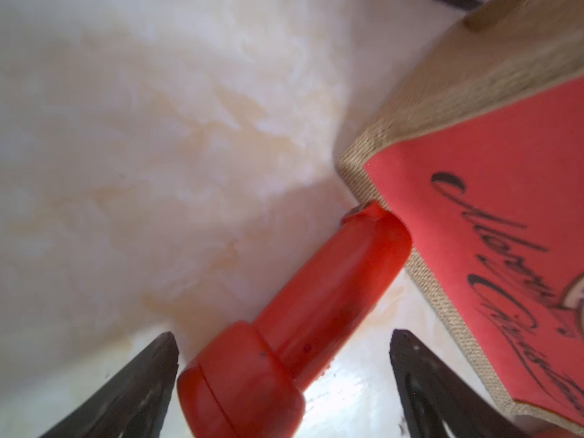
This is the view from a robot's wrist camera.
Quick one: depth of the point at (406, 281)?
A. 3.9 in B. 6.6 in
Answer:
B
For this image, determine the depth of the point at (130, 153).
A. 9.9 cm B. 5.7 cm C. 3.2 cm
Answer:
A
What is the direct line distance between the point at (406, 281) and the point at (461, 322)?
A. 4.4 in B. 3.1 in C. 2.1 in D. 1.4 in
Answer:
C
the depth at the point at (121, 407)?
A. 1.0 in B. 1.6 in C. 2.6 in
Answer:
C
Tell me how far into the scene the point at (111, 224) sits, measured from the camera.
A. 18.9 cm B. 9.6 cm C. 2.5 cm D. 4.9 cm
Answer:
B
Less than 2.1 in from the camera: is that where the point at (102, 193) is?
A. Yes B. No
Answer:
B
